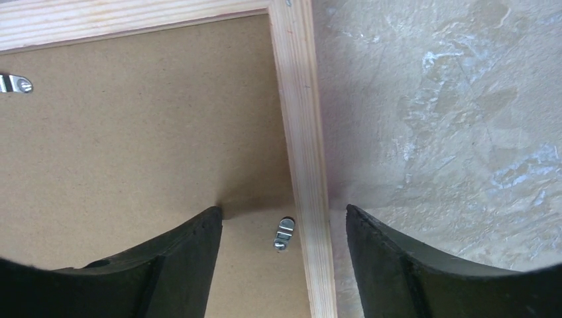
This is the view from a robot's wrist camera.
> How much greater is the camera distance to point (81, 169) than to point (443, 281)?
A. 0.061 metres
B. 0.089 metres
B
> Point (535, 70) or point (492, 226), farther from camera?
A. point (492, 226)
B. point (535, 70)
A
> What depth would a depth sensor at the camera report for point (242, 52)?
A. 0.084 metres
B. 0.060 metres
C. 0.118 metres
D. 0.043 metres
C
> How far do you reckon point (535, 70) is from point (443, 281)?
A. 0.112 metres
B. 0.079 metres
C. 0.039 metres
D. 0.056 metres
A
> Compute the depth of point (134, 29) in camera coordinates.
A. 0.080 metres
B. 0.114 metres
B
